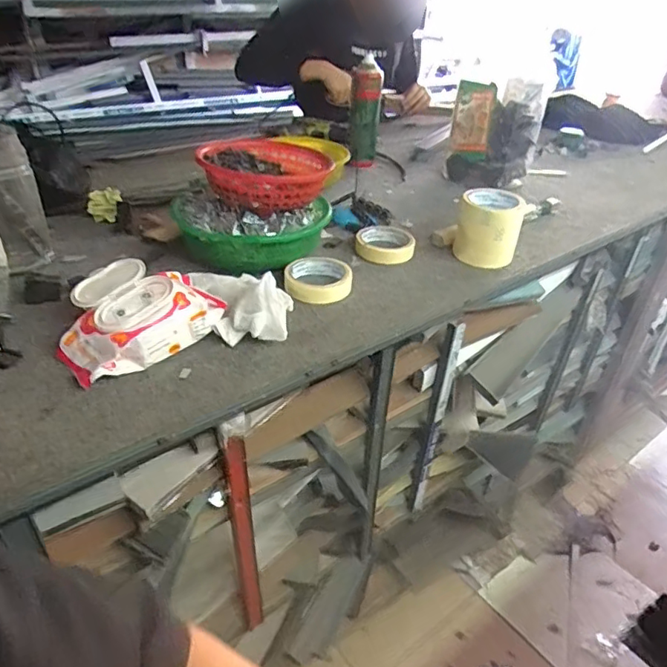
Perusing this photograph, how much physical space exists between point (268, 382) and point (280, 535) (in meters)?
0.41

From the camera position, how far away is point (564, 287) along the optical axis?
1.17 metres

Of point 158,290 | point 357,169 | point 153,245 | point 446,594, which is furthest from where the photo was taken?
point 446,594

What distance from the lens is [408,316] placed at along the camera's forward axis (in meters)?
0.73

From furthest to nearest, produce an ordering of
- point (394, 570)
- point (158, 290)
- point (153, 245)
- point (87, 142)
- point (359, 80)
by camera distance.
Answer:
1. point (87, 142)
2. point (394, 570)
3. point (359, 80)
4. point (153, 245)
5. point (158, 290)

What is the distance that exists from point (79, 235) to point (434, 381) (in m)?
0.61

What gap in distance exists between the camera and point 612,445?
6.483ft

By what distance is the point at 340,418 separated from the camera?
2.864 feet

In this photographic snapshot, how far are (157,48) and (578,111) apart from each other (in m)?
1.31

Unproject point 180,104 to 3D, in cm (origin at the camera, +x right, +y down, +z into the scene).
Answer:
(-60.4, -90.6, 219.5)

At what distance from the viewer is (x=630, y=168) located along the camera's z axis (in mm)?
1421

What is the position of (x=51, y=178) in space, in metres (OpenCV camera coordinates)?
(-0.418, -0.230, 0.823)

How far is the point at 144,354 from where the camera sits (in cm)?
59.2

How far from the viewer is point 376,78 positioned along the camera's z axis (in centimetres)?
110.8

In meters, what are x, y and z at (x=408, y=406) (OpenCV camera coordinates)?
(0.130, 0.128, 0.968)

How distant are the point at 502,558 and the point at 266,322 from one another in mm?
1309

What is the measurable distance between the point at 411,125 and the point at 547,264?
0.90 meters

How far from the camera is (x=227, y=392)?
58.3 centimetres

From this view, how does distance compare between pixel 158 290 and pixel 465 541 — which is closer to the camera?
pixel 158 290

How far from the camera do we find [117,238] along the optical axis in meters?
0.84

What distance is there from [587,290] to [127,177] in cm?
97.8

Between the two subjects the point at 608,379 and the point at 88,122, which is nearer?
the point at 608,379

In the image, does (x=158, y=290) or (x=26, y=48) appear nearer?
(x=158, y=290)
